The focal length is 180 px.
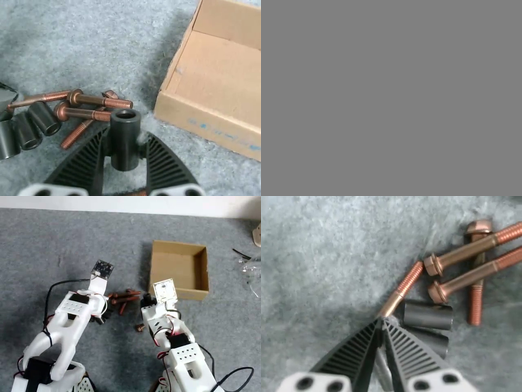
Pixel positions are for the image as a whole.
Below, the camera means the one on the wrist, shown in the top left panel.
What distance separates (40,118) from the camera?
0.599ft

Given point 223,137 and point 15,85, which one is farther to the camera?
point 15,85

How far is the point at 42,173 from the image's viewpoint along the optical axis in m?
0.171

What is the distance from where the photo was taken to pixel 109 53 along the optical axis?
240mm

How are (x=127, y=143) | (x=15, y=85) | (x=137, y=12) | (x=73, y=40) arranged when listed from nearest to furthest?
(x=127, y=143)
(x=15, y=85)
(x=73, y=40)
(x=137, y=12)

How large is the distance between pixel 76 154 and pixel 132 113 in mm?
44

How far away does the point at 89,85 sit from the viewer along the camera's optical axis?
21.6cm

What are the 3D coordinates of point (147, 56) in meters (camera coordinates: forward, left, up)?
(0.239, -0.016, 0.055)

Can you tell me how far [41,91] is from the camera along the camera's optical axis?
212 millimetres

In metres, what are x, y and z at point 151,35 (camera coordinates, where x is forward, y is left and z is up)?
(0.257, -0.022, 0.087)

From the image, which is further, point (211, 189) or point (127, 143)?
point (211, 189)

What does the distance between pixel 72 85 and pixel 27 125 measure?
0.208 feet

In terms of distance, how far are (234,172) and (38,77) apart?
9.18 inches

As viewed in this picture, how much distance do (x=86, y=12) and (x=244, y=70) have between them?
235mm

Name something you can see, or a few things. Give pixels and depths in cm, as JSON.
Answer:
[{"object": "box", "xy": [228, 81], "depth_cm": 21.8}, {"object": "black sleeve", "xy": [124, 141], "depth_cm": 11.3}]

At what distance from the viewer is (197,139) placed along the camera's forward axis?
0.605 feet

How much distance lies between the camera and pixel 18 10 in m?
0.282

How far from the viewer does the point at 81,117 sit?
0.598 feet
